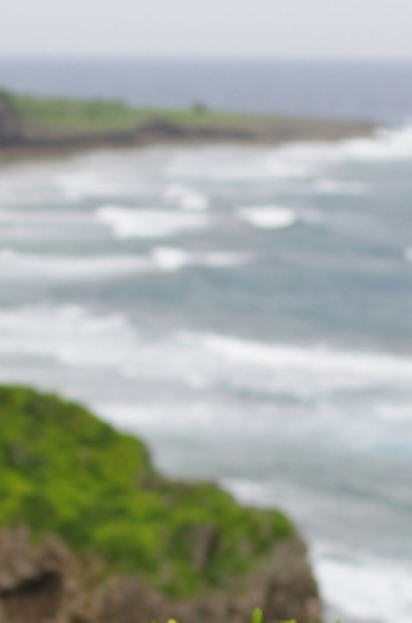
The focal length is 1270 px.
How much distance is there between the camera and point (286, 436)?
36.0 meters

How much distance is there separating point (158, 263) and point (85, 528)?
44.0 m

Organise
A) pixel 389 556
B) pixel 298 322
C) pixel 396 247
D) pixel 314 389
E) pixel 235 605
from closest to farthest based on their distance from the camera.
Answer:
pixel 235 605 < pixel 389 556 < pixel 314 389 < pixel 298 322 < pixel 396 247

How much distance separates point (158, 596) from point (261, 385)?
23.9m

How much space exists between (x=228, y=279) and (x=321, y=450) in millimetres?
24283

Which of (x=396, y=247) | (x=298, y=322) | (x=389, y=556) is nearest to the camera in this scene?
(x=389, y=556)

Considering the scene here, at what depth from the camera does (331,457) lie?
34.6m

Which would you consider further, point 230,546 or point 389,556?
point 389,556

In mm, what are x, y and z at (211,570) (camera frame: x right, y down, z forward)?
(96, 3859, 18788)

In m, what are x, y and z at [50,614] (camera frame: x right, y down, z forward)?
(-2.29, 4.45, 18.34)

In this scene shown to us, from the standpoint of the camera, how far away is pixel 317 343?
48057mm

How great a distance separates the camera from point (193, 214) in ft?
263

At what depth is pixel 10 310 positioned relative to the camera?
165 feet

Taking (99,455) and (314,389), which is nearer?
(99,455)

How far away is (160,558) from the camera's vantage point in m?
18.3

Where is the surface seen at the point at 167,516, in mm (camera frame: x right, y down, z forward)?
(-580, 3098, 19110)

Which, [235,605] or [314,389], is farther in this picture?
[314,389]

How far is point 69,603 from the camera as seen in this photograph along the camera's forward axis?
18.1m

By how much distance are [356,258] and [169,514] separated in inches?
1892

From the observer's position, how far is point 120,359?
4388 cm

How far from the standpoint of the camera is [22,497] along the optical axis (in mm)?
18836

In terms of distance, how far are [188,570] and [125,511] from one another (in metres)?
1.36

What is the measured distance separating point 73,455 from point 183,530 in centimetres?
239
